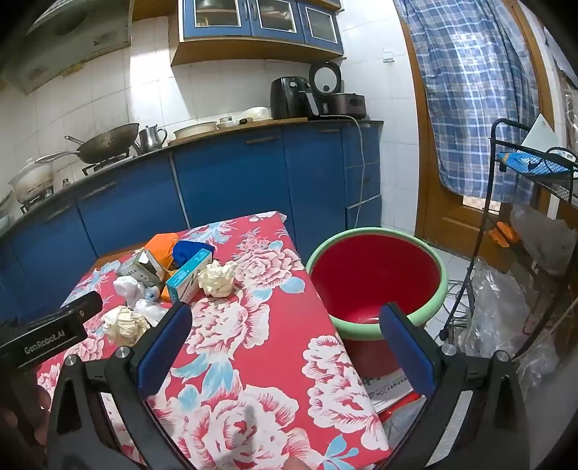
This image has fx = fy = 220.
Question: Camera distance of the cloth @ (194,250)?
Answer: Close to 33.6 centimeters.

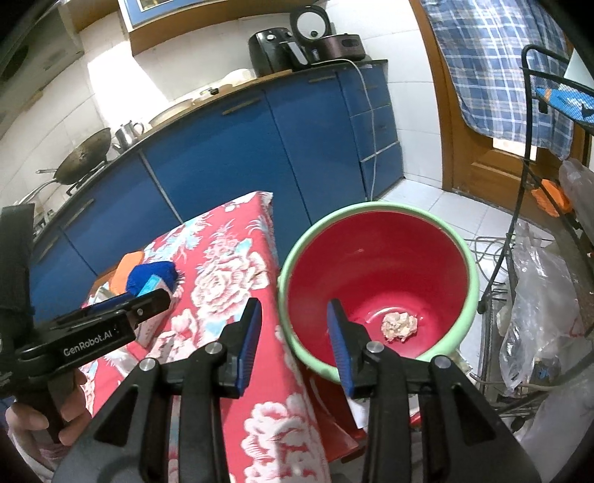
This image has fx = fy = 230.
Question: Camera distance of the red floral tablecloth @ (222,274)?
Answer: Close to 29.6 centimeters.

